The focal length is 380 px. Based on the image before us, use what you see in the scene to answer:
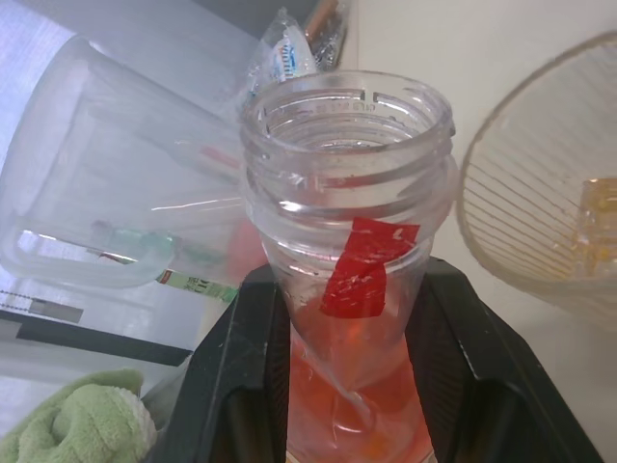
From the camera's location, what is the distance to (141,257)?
32.1cm

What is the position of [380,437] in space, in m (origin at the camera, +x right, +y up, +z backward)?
(0.018, -0.055, -0.099)

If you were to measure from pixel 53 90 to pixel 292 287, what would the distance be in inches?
12.17

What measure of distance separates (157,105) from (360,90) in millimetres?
307

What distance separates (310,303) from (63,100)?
0.31m

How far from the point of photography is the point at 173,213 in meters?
0.32

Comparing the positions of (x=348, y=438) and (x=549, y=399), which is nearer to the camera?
(x=549, y=399)

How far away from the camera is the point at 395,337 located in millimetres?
79

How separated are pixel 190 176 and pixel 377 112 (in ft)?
0.91

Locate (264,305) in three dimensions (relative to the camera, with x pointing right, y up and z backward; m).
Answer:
(-0.009, -0.014, -0.071)

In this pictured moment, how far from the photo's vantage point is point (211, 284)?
39.7 cm

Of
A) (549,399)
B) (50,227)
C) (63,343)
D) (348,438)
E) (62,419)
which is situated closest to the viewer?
(549,399)

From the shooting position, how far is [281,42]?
0.44m

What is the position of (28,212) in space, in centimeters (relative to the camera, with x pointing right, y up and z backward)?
(-21.7, 1.2, -28.3)

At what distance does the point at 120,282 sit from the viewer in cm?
32.0

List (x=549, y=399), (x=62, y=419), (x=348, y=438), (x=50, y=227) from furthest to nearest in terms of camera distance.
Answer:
(x=50, y=227)
(x=62, y=419)
(x=348, y=438)
(x=549, y=399)

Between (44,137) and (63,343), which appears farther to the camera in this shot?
(63,343)

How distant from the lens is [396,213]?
61 millimetres

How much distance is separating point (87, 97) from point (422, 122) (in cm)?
30.9

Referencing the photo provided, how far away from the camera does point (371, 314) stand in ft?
0.23

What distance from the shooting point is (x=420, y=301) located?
76mm

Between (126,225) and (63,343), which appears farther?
(63,343)
